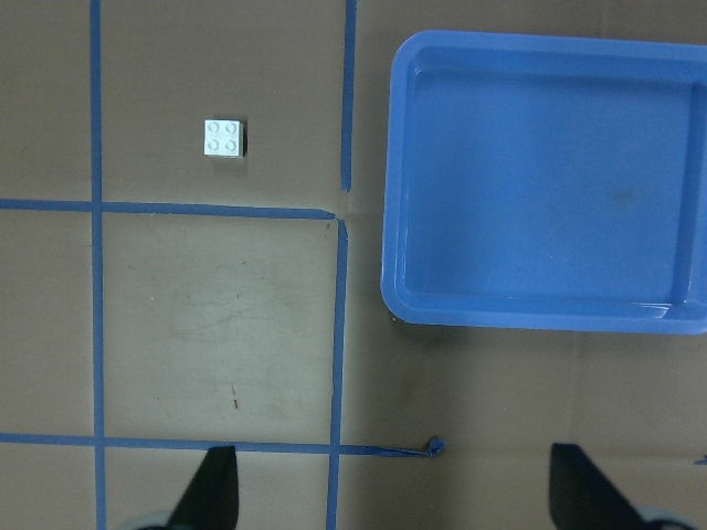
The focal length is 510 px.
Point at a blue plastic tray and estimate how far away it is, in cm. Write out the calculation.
Pixel: (546, 190)
Endpoints: (543, 327), (555, 38)
Apparent size = sqrt((555 - 543)^2 + (327 - 38)^2) = 289 px
Actual size: about 26.3 cm
Depth = focal length * actual size / apparent size = 510 * 26.3 / 289 = 46.4 cm
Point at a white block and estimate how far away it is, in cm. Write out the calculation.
Pixel: (222, 133)
Endpoints: (204, 138), (243, 138)
Apparent size = 243 - 204 = 39 px
Actual size: about 3.5 cm
Depth = focal length * actual size / apparent size = 510 * 3.5 / 39 = 45.8 cm
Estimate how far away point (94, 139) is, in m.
0.493
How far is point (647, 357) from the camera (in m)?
0.521
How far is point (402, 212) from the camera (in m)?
0.499
